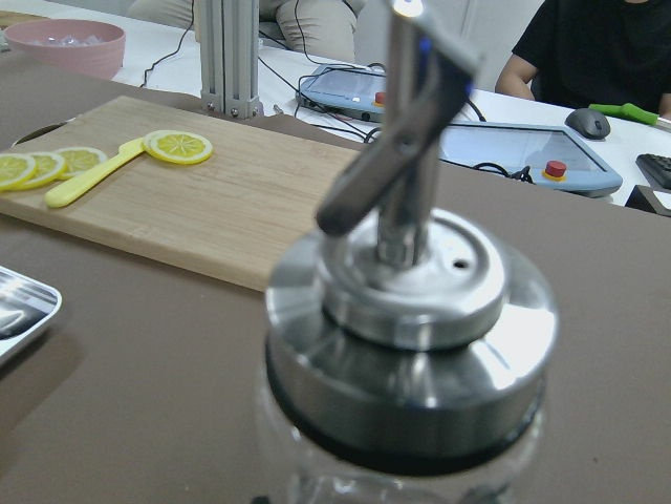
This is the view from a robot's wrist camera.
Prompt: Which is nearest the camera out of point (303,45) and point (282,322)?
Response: point (282,322)

